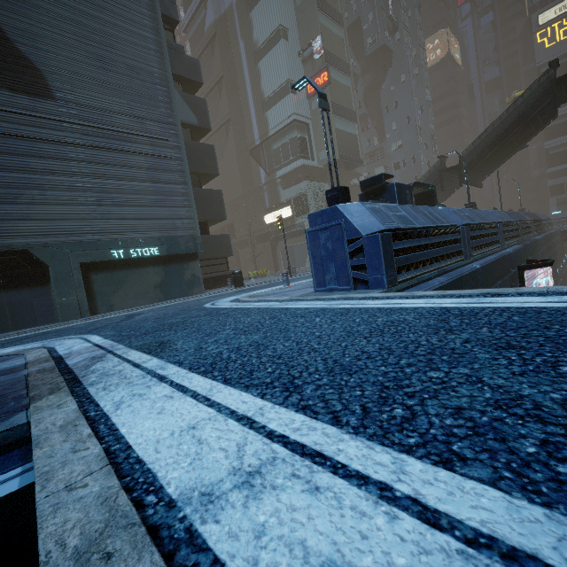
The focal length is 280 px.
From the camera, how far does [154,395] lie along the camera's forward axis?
220 cm

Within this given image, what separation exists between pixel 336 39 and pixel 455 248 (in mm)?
38830

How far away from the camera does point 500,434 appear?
1.18m

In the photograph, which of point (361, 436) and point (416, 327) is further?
point (416, 327)

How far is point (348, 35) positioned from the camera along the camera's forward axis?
45656 mm

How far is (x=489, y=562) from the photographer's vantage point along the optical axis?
73cm

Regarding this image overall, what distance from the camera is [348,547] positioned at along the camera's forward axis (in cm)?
82

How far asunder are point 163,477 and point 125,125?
1527cm

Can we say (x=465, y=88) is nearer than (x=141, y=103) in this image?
No

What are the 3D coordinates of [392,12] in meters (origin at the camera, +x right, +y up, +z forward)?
(16.05, 39.71, 41.59)

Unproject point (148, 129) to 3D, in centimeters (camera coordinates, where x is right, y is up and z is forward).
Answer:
(-633, 720, 1328)

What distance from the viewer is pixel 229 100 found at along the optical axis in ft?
133

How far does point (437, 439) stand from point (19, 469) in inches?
97.2

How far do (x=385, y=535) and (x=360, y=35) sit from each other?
62.3 m

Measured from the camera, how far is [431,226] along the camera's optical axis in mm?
8047

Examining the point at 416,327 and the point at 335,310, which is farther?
the point at 335,310

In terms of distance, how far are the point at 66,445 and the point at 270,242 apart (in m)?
38.5

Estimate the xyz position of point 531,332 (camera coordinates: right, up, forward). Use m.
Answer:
(1.95, -0.39, 2.23)

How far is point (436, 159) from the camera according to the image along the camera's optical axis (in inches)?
1885

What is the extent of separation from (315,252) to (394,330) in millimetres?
4423

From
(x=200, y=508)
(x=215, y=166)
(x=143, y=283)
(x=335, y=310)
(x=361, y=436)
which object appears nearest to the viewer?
(x=200, y=508)

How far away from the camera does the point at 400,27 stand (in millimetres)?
41625

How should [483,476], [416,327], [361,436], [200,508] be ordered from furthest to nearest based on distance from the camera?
[416,327] > [361,436] > [200,508] > [483,476]
